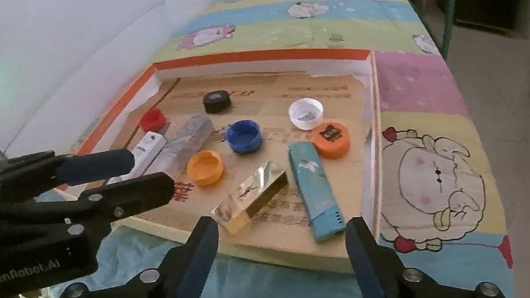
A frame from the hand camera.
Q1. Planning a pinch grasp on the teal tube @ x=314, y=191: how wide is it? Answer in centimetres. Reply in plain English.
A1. The teal tube @ x=314, y=191 measures 2.2 centimetres across.

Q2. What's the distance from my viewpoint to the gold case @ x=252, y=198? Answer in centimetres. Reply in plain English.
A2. Seen from the camera, the gold case @ x=252, y=198 lies at a depth of 18.5 centimetres.

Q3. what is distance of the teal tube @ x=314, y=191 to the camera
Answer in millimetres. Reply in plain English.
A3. Relative to the camera, the teal tube @ x=314, y=191 sits at a depth of 185 millimetres.

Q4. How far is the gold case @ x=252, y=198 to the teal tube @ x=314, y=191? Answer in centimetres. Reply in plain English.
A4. Between the gold case @ x=252, y=198 and the teal tube @ x=314, y=191, the distance is 4.4 centimetres.

